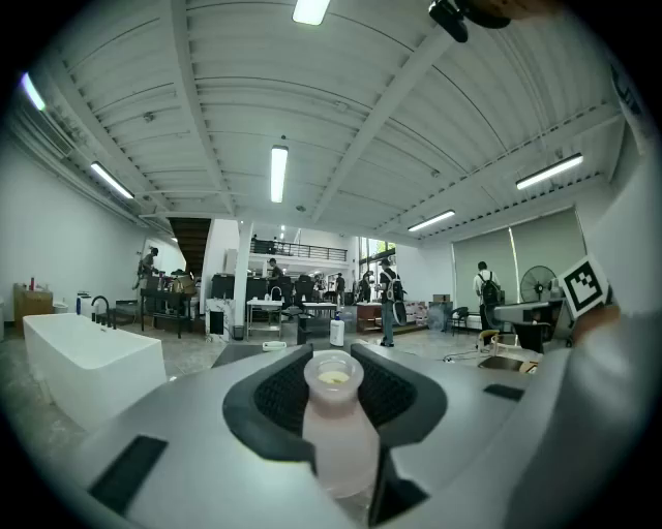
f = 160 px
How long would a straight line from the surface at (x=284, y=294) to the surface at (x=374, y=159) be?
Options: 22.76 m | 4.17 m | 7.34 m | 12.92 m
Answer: 4.17 m
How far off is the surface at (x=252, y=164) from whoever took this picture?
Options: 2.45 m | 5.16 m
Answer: 2.45 m
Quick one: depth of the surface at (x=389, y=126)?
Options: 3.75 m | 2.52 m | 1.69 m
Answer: 1.69 m
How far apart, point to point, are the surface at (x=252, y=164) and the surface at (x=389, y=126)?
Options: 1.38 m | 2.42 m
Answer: 2.42 m
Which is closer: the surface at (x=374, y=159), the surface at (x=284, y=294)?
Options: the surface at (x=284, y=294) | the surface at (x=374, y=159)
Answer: the surface at (x=374, y=159)
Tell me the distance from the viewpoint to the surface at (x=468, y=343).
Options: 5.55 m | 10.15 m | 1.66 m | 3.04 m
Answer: 3.04 m
